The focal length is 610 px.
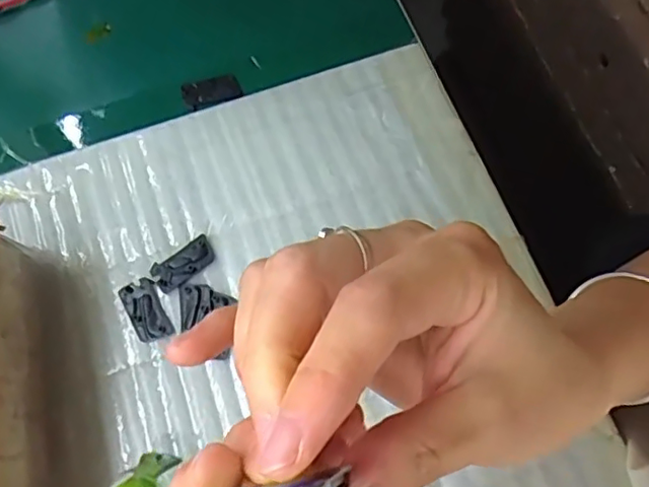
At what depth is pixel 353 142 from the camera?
0.348m

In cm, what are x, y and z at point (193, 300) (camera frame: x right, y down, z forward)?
(-6.8, 3.0, 31.4)

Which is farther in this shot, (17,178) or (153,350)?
(17,178)

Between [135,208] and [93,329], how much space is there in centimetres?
6.9

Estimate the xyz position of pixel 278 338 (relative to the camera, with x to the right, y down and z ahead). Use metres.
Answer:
(-0.010, 0.020, 0.131)

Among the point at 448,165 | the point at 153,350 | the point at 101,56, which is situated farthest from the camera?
the point at 101,56

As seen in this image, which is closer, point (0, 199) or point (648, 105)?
point (0, 199)

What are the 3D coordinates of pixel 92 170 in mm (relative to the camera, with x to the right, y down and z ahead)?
(-132, -41, 348)

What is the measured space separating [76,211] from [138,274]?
5.5 cm

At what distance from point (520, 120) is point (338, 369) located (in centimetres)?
92.7

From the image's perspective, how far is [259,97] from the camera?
359 millimetres

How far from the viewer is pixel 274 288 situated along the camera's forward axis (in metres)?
0.138

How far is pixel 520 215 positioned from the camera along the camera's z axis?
1.089 meters

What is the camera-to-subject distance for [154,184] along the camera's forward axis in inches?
13.38

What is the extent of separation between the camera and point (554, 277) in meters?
1.122

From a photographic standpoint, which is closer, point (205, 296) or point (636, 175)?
point (205, 296)

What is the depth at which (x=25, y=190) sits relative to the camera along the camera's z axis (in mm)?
345

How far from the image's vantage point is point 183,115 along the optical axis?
0.360 metres

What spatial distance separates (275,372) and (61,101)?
13.75 inches

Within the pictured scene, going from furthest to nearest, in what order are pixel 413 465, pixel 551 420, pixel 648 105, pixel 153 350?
1. pixel 648 105
2. pixel 153 350
3. pixel 551 420
4. pixel 413 465

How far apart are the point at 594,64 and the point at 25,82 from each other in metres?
0.625

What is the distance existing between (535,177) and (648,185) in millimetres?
341

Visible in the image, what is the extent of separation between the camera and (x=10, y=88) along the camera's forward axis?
1.311 feet
